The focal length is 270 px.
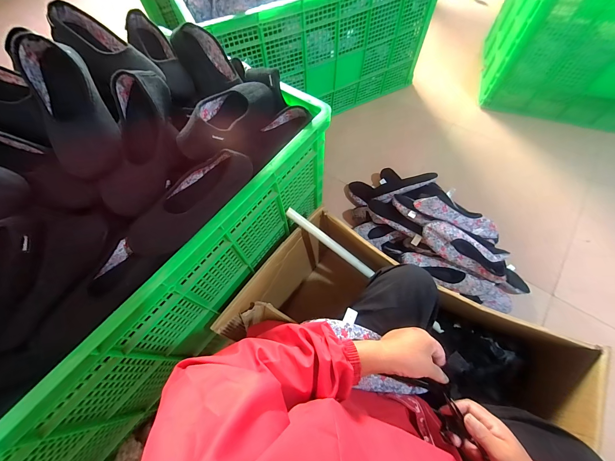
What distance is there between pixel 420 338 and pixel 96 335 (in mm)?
495

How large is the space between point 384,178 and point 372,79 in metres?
0.558

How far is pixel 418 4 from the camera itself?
3.601 feet

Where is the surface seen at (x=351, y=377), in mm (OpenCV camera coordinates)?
(61, 206, 375)

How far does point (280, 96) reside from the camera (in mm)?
646

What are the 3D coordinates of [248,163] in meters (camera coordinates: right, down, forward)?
(-0.113, -0.130, 0.517)

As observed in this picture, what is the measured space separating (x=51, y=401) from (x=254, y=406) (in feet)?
1.223

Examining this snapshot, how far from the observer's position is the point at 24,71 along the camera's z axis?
1.369 feet

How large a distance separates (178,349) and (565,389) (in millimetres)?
919

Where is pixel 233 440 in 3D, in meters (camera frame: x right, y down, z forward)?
(-0.059, 0.167, 0.213)

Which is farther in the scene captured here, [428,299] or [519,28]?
[519,28]

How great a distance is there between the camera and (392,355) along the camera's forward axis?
398 mm

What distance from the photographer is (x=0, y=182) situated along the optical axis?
15.69 inches

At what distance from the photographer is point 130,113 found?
1.542 ft

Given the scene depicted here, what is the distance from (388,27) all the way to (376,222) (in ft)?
2.730

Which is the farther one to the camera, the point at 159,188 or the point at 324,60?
the point at 324,60

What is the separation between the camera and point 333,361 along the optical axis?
1.212 ft

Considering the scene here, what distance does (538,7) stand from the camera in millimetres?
1026

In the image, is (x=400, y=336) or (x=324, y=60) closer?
(x=400, y=336)

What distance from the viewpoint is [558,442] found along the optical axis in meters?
0.474

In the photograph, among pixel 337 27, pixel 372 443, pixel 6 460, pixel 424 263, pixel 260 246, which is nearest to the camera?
pixel 372 443

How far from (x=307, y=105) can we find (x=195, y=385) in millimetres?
590

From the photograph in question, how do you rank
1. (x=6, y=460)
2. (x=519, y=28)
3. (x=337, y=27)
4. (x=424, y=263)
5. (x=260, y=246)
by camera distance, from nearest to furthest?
(x=6, y=460) → (x=260, y=246) → (x=424, y=263) → (x=337, y=27) → (x=519, y=28)
